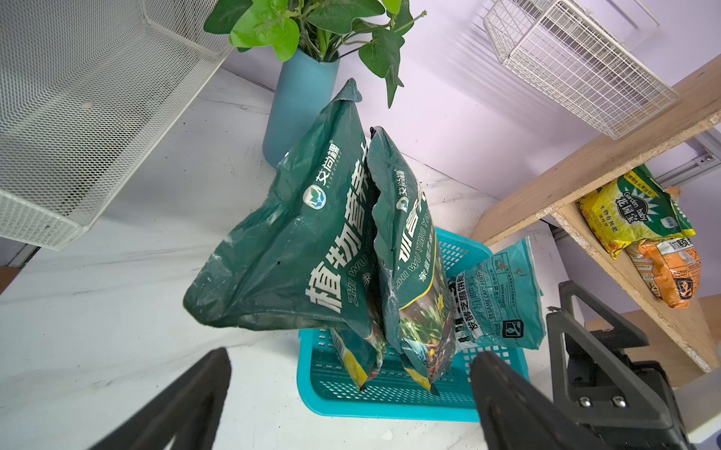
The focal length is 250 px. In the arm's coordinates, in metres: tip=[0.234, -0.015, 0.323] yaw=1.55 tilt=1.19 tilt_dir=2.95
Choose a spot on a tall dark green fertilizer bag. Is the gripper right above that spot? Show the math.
Tall dark green fertilizer bag: at (289, 274)
Where the gripper would land: (264, 419)
Error right in the picture ≈ -0.023 m (measured parallel to the ground, though from here the point appears right of the landing spot)
Error up in the picture ≈ 0.062 m
Picture right, in the arm's axes = (cos(yaw), sin(yaw)) = (cos(1.55), sin(1.55)) = (0.021, 1.000)
Picture up, in the arm's axes = (-sin(yaw), cos(yaw)) = (-1.000, 0.021)
Move = error right × picture right + error up × picture up = -0.023 × (0.021, 1.000) + 0.062 × (-1.000, 0.021) = (-0.062, -0.022) m
Target = tip + move = (0.234, -0.015) + (-0.062, -0.022) = (0.172, -0.037) m
Length of the move = √((-0.062)² + (-0.022)²) = 0.066 m
Lined up (within 0.02 m)? 0.066 ≥ 0.02, so no
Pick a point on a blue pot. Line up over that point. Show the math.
Blue pot: at (306, 81)
Where the gripper would land: (264, 419)
Error right in the picture ≈ -0.043 m (measured parallel to the ground, though from here the point appears right of the landing spot)
Error up in the picture ≈ 0.342 m
Picture right, in the arm's axes = (cos(yaw), sin(yaw)) = (cos(1.55), sin(1.55)) = (0.021, 1.000)
Picture up, in the arm's axes = (-sin(yaw), cos(yaw)) = (-1.000, 0.021)
Move = error right × picture right + error up × picture up = -0.043 × (0.021, 1.000) + 0.342 × (-1.000, 0.021) = (-0.343, -0.036) m
Target = tip + move = (0.234, -0.015) + (-0.343, -0.036) = (-0.109, -0.051) m
Length of the move = √((-0.343)² + (-0.036)²) = 0.345 m
Lined up to begin with (within 0.02 m)? 0.345 ≥ 0.02, so no
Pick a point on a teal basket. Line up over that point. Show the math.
Teal basket: at (391, 397)
Where the gripper would land: (264, 419)
Error right in the picture ≈ 0.136 m
Error up in the picture ≈ 0.018 m
Picture right, in the arm's axes = (cos(yaw), sin(yaw)) = (cos(1.55), sin(1.55)) = (0.021, 1.000)
Picture up, in the arm's axes = (-sin(yaw), cos(yaw)) = (-1.000, 0.021)
Move = error right × picture right + error up × picture up = 0.136 × (0.021, 1.000) + 0.018 × (-1.000, 0.021) = (-0.015, 0.136) m
Target = tip + move = (0.234, -0.015) + (-0.015, 0.136) = (0.219, 0.121) m
Length of the move = √((-0.015)² + 0.136²) = 0.137 m
Lined up to begin with (within 0.02 m)? 0.137 ≥ 0.02, so no
